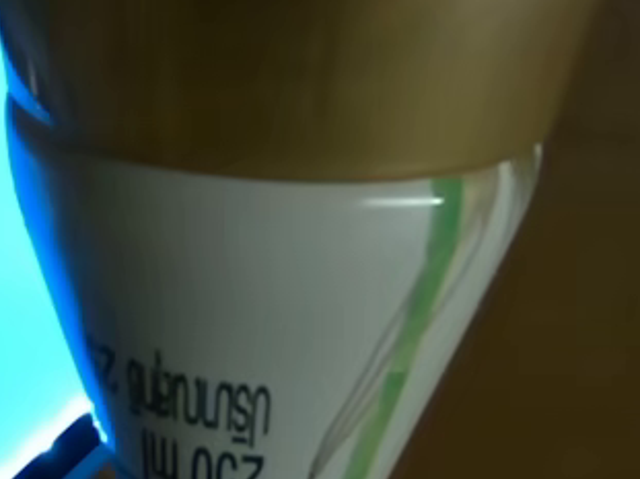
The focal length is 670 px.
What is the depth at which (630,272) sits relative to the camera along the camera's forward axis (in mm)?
177

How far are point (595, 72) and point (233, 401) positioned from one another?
12.8 centimetres

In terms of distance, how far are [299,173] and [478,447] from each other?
213mm

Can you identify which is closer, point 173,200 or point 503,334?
point 173,200

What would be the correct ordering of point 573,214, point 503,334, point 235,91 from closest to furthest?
point 235,91 < point 573,214 < point 503,334

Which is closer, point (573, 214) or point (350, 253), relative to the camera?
point (350, 253)

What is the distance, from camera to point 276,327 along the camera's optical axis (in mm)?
53

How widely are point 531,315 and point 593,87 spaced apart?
0.069 metres

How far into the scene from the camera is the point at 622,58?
14.8 cm

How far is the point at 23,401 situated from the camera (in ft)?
0.319

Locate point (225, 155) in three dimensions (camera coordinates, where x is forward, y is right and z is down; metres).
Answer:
(0.052, -0.007, -0.007)

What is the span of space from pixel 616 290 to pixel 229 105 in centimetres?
15.7

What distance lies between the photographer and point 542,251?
18.3 cm

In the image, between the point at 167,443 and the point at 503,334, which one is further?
the point at 503,334

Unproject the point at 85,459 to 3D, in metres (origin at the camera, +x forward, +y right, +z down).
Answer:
(0.106, -0.039, 0.037)

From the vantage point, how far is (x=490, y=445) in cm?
23.8

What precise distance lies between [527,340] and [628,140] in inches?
2.71

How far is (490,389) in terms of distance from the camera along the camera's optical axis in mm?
221

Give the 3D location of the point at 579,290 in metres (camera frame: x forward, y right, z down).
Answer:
(0.186, 0.068, 0.014)

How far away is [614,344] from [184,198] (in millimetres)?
171

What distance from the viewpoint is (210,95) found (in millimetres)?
51

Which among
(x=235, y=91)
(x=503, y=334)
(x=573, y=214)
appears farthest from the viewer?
(x=503, y=334)

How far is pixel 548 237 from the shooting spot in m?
0.179
